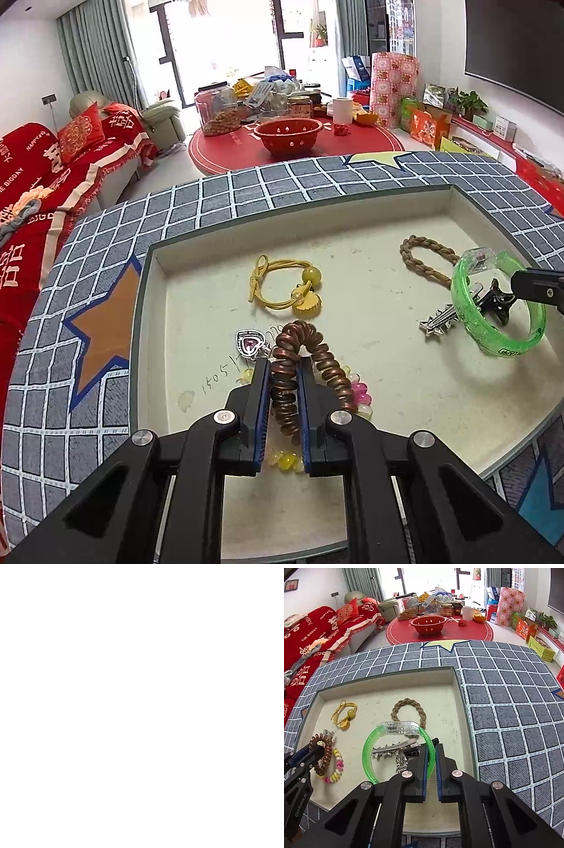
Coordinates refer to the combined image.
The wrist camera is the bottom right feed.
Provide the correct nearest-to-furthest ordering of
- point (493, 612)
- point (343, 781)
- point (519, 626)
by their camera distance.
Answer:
1. point (343, 781)
2. point (519, 626)
3. point (493, 612)

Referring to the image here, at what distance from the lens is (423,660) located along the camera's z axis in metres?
0.272

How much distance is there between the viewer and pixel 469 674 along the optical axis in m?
0.227

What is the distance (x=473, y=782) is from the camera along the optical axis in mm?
63

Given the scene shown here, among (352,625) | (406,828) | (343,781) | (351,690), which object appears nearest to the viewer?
(406,828)

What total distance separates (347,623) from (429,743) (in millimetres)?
1868

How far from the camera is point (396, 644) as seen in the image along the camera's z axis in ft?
1.949

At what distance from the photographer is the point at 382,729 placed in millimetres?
129

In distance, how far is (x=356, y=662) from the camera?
12.88 inches

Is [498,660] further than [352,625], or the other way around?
[352,625]

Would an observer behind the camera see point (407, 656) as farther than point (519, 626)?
No

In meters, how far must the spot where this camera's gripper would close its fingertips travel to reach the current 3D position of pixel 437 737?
0.040

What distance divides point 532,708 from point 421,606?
1.128 metres

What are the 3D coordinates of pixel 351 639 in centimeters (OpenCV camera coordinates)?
(-79.3, -75.3, 114.6)

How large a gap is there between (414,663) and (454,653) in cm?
9.1

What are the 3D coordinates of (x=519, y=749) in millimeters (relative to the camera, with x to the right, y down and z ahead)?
(128, 54, 138)

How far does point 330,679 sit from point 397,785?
369 mm

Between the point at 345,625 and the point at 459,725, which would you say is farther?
the point at 345,625

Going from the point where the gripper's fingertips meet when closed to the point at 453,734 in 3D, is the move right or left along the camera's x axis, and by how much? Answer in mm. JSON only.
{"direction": "right", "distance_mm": 31}

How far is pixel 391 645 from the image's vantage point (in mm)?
617

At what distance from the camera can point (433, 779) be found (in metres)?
0.135

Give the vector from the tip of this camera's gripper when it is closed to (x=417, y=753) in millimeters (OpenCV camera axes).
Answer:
(-16, 9, 20)

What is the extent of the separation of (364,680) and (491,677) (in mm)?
229

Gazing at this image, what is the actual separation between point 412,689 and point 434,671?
0.047 metres

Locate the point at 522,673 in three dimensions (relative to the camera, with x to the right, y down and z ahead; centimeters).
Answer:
(20.7, -7.9, 21.8)

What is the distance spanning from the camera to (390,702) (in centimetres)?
20.9

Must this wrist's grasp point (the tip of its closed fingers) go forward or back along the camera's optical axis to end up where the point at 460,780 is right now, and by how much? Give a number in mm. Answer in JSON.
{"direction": "back", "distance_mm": 61}
